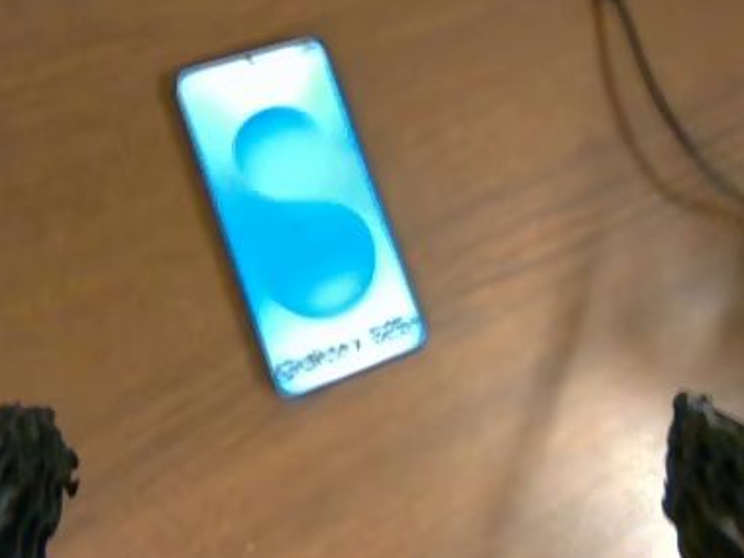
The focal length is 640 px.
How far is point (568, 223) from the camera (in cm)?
33.9
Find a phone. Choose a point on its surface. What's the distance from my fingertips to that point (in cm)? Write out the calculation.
Where the fingertips would meet: at (364, 441), depth ≈ 9.5 cm
Phone: at (318, 264), depth ≈ 29.9 cm
Forward = object depth - fingertip depth = 29.9 - 9.5 = 20.4 cm
Right of the fingertips ≈ -2.3 cm
Down from the fingertips ≈ -1.1 cm
Distance = √(forward² + right² + down²) = √(20.4² + (-2.3)² + (-1.1)²) = 20.6 cm
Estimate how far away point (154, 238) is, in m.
0.292
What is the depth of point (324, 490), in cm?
29.0
